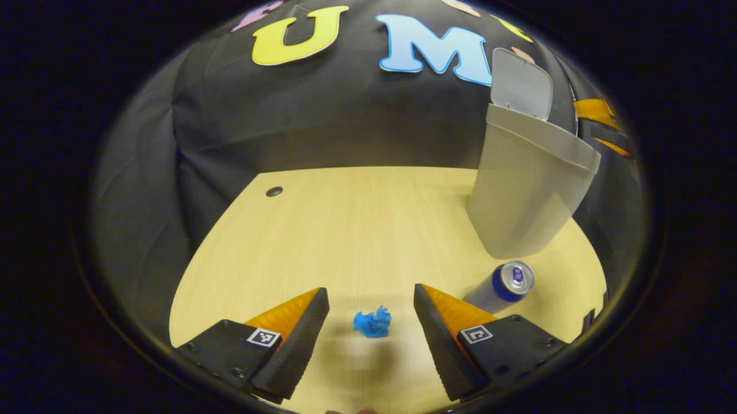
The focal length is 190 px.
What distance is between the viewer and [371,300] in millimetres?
260

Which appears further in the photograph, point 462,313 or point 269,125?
point 269,125

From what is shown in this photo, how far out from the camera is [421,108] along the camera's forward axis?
45.6 cm

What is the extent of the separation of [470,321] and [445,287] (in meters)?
0.219

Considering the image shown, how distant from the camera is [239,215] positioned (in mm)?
419

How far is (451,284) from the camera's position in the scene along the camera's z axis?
0.899ft

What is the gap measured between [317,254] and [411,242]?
185 mm

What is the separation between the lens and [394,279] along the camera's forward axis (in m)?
0.291

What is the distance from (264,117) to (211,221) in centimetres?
61.8

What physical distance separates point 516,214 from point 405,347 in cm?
29.5

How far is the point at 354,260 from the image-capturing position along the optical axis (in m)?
0.324

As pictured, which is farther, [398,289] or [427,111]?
[427,111]

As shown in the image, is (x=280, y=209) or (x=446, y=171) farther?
(x=446, y=171)

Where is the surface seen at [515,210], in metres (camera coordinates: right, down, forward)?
(0.247, -0.003, 0.237)

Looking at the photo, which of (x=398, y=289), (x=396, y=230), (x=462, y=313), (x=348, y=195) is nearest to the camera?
(x=462, y=313)

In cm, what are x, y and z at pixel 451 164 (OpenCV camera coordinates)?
(29.5, -19.1, 59.1)

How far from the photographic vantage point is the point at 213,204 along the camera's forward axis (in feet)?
2.113

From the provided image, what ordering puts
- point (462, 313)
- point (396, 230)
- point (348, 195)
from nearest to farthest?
point (462, 313) < point (396, 230) < point (348, 195)

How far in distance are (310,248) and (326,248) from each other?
0.032 m

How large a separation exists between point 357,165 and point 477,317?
586 mm

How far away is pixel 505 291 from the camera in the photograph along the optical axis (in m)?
0.147

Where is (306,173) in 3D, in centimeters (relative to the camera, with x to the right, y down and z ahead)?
(-21.5, -14.8, 59.5)

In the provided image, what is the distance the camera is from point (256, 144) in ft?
1.703
